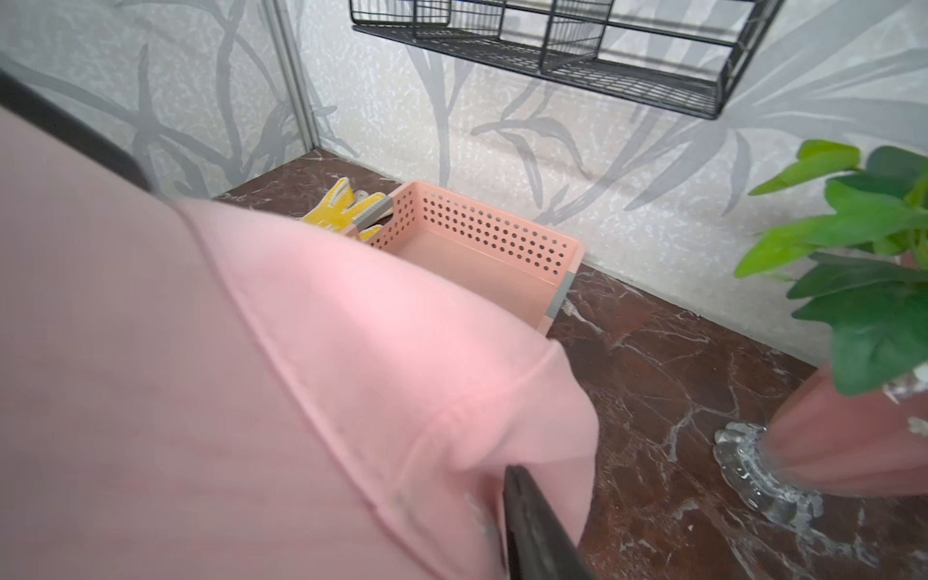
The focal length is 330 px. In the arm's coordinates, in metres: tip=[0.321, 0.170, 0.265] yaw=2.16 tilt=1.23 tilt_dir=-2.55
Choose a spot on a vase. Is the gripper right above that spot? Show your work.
Vase: pixel (836, 443)
Going straight down, the gripper lands: below the picture
Offset right in the picture ≈ 0.291 m
Offset up in the picture ≈ 0.069 m
Picture right, in the arm's axes = (cos(yaw), sin(yaw)) = (cos(2.16), sin(2.16)) = (-0.556, 0.831)
Picture up, in the arm's axes = (-sin(yaw), cos(yaw)) = (-0.831, -0.556)
Move = offset right × picture right + offset up × picture up = 0.291 × (-0.556, 0.831) + 0.069 × (-0.831, -0.556) = (-0.219, 0.203) m
Target = tip + move = (0.321, 0.170) + (-0.219, 0.203) = (0.102, 0.373) m
Length of the move = √((-0.219)² + 0.203²) = 0.299 m
Lined up (within 0.02 m)? 0.299 ≥ 0.02, so no
